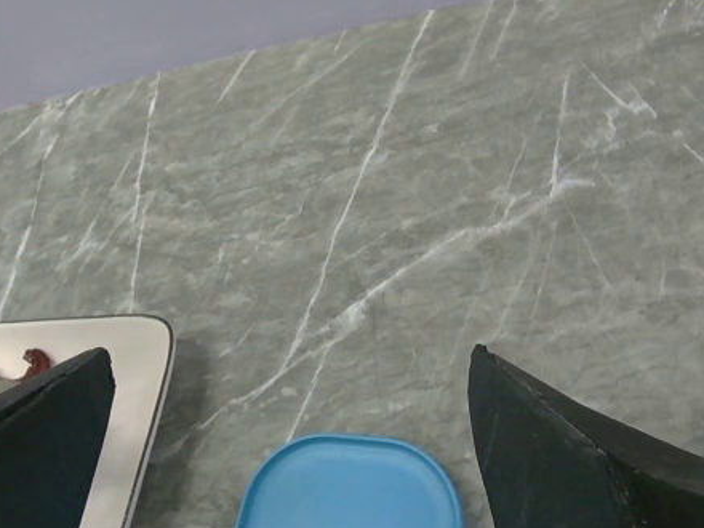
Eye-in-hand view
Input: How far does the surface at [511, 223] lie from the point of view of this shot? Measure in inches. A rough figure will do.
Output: 14
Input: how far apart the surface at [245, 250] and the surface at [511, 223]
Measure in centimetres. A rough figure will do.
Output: 16
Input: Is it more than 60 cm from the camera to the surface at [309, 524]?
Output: No
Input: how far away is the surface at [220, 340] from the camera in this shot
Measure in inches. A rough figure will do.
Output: 14
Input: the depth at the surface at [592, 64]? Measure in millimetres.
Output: 411
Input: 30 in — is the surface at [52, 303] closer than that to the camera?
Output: Yes
